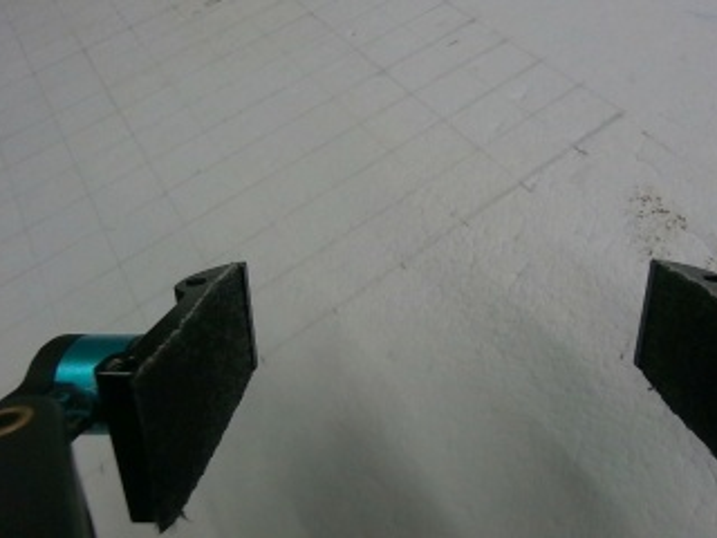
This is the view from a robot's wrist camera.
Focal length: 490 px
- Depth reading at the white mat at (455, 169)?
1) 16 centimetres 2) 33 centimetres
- 1) 16 centimetres
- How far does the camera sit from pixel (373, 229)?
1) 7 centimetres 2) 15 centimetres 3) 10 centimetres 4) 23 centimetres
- 2) 15 centimetres
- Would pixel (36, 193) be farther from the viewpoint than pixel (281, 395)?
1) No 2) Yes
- 2) Yes
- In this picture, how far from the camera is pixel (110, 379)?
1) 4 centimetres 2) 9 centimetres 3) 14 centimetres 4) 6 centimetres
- 4) 6 centimetres
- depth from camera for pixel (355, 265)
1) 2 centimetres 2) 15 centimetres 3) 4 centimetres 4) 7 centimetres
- 2) 15 centimetres
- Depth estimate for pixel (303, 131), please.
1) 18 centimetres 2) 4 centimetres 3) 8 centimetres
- 1) 18 centimetres
